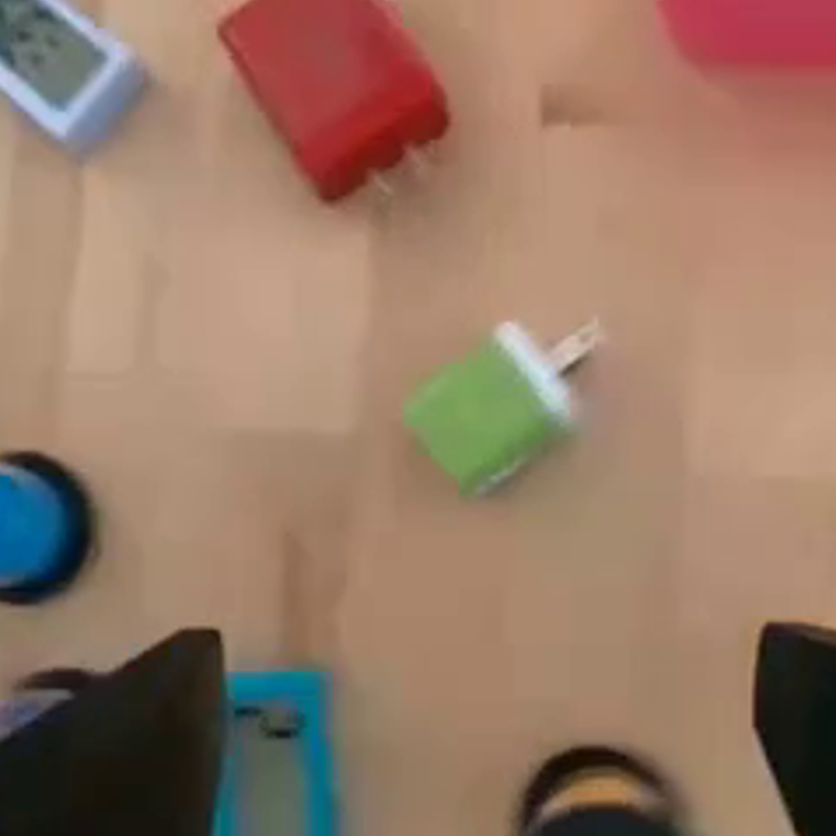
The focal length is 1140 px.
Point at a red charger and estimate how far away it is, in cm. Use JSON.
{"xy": [337, 71], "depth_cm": 31.3}
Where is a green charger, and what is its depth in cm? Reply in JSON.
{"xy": [487, 414], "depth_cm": 29.7}
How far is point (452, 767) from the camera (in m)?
0.32
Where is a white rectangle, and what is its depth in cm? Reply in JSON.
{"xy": [40, 43], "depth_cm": 34.5}
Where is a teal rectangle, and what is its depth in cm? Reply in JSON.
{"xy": [271, 788], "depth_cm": 31.4}
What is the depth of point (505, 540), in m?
0.32
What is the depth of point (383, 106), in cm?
31.1
